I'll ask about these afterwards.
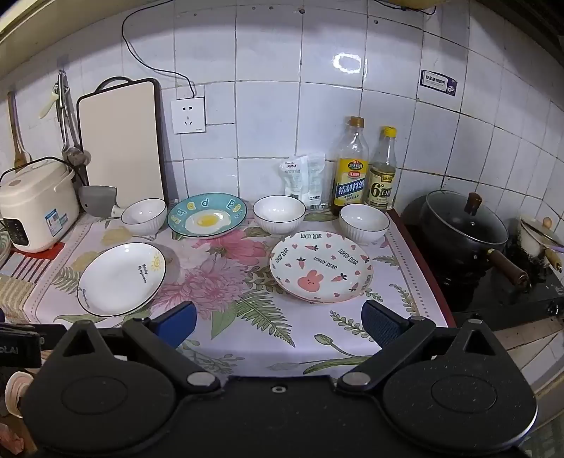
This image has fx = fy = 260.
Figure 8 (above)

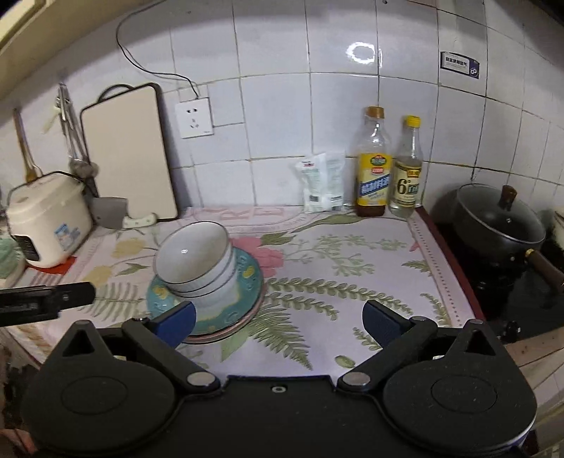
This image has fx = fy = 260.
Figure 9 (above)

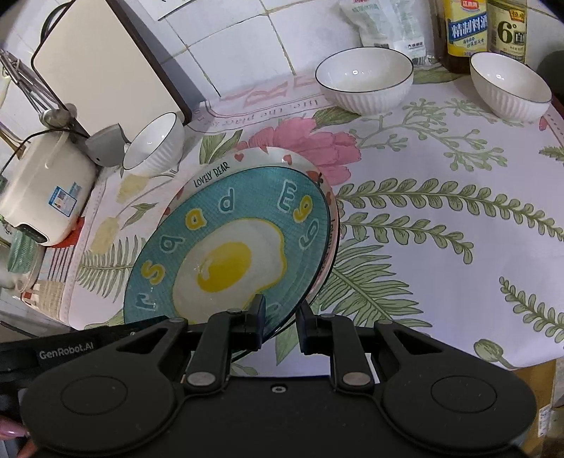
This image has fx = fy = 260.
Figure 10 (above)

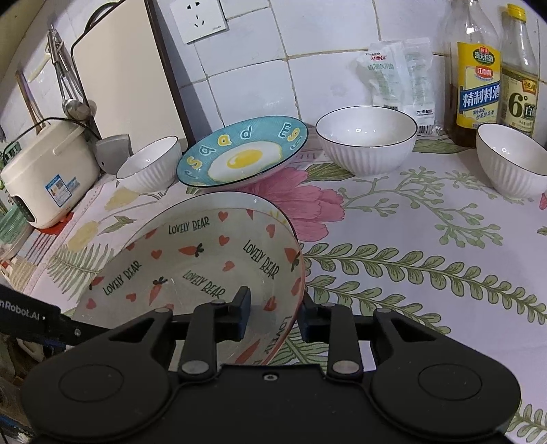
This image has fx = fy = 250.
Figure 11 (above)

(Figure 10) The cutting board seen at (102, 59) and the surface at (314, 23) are 14 inches apart.
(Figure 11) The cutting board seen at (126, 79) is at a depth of 15 inches.
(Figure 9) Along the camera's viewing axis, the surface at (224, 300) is 15 inches out.
